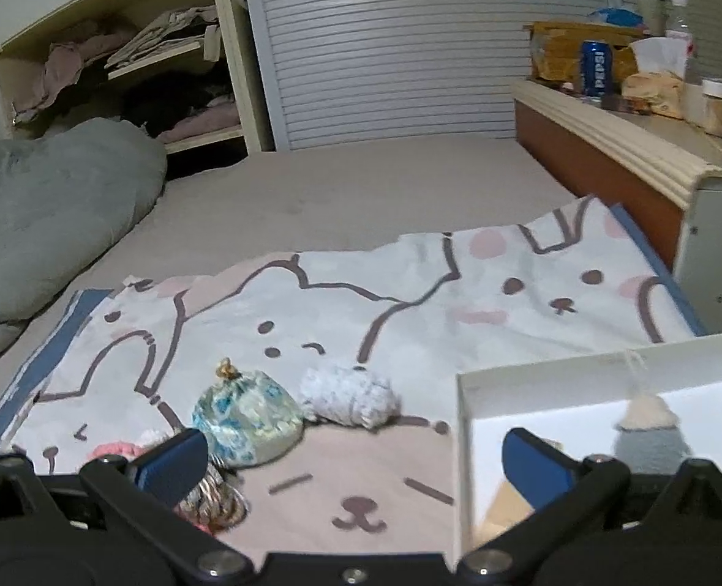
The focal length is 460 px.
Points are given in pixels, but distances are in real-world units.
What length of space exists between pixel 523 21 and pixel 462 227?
0.700 m

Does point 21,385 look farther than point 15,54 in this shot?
No

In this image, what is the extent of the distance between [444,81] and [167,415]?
983mm

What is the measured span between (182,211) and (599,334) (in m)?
0.844

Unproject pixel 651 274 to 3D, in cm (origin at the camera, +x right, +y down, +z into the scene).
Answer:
(28.7, -2.2, 38.5)

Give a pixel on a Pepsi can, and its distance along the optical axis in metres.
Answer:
(597, 66), 0.658 metres

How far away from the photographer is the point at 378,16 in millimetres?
962

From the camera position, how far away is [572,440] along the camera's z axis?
0.944 ft

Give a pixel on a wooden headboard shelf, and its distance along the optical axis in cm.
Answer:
[625,140], 44.9 cm

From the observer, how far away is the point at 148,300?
0.584 m

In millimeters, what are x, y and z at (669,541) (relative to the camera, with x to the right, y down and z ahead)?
(47, 37, 49)

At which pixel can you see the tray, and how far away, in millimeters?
(463, 446), 277 millimeters

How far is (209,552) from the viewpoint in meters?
0.054

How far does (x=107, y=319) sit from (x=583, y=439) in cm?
57.8

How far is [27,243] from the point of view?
69.2 centimetres

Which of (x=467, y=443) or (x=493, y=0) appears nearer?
(x=467, y=443)

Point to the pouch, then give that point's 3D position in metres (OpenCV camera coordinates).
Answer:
[248,424], at (-0.087, 0.102, 0.336)

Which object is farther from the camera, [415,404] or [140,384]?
[140,384]

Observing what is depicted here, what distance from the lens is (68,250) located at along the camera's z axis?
2.433 feet

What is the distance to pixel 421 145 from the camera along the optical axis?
3.323 feet

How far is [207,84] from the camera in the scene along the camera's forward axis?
123.0cm
